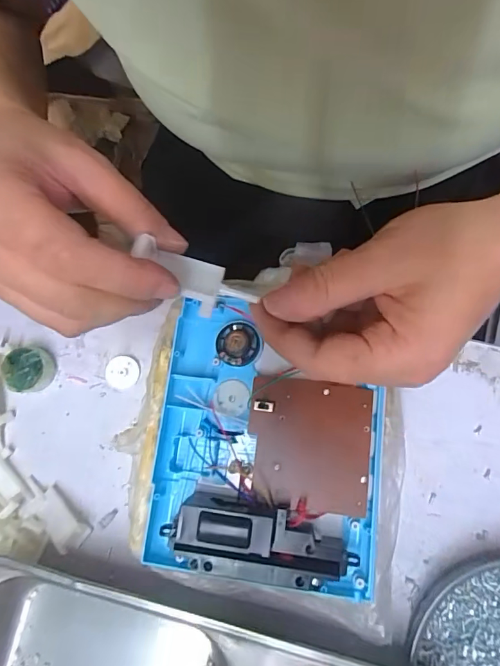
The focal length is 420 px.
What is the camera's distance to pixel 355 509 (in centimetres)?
24.8

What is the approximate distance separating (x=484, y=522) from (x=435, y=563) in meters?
0.041

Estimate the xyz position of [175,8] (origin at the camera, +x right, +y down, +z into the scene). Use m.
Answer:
(-0.036, -0.155, 0.193)

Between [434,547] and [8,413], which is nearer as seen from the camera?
[434,547]

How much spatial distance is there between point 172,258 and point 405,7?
152 millimetres

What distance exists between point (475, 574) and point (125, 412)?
0.248 m

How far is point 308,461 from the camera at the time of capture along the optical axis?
0.257 metres

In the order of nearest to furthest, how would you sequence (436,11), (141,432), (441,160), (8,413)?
1. (436,11)
2. (441,160)
3. (141,432)
4. (8,413)

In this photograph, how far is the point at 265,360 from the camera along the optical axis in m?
0.278

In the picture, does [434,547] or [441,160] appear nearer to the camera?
[441,160]

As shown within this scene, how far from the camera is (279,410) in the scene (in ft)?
0.861

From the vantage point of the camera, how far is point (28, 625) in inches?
11.30

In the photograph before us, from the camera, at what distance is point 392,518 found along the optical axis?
0.252m

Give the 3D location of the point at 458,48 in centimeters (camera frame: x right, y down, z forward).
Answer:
(9.6, -13.2, 18.6)

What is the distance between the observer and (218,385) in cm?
27.7

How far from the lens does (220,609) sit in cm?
27.2

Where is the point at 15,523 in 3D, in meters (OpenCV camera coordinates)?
(-0.158, 0.128, 0.295)

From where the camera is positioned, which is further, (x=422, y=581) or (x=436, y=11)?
(x=422, y=581)

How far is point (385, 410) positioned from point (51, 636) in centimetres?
26.1

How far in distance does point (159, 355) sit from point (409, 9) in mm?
226

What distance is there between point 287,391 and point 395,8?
0.668 feet

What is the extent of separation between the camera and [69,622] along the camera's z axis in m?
0.290

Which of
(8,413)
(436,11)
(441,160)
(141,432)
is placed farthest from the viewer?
(8,413)
